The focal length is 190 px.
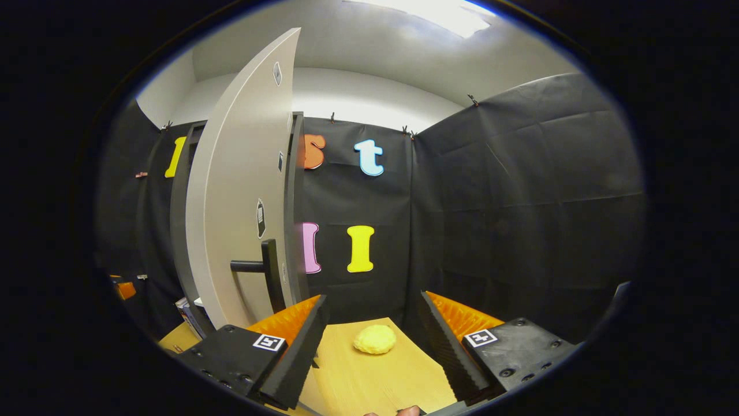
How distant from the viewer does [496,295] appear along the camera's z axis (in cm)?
48.5

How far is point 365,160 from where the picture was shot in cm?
96.2

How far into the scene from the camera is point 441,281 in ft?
2.43

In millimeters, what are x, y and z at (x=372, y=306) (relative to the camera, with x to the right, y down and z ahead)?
(7, 578, 892)

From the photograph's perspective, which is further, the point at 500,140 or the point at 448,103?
the point at 448,103

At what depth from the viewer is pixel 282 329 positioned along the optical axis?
0.08 meters

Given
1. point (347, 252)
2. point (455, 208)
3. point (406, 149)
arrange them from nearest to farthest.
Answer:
point (455, 208), point (347, 252), point (406, 149)

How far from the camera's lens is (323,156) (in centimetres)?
89.2

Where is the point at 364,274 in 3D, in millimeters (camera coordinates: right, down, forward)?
(-35, 361, 902)

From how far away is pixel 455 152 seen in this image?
757 millimetres

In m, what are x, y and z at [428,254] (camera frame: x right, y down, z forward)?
(0.278, 0.230, 0.850)

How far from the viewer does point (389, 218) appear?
0.97m

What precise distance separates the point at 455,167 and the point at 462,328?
814mm

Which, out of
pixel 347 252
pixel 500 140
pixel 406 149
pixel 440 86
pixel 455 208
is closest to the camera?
pixel 500 140

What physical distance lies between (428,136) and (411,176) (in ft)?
0.94

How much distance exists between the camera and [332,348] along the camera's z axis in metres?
0.51

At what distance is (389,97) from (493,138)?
1.21 metres

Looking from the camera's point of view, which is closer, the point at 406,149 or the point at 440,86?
the point at 406,149

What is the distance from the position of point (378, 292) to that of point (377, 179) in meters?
0.69

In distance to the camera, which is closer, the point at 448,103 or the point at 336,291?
the point at 336,291

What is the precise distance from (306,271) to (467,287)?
28.14 inches

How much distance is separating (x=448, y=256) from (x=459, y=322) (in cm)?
72.5

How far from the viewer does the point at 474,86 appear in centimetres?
149.9
